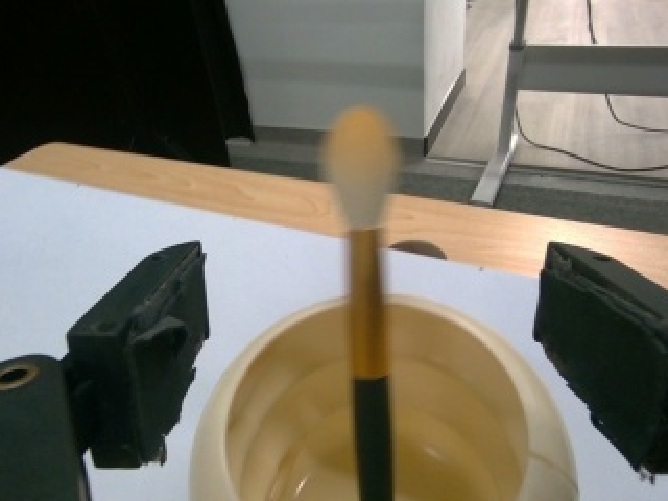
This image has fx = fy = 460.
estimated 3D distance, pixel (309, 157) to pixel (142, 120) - 0.6 m
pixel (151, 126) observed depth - 1.5 m
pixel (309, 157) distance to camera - 1.8 m
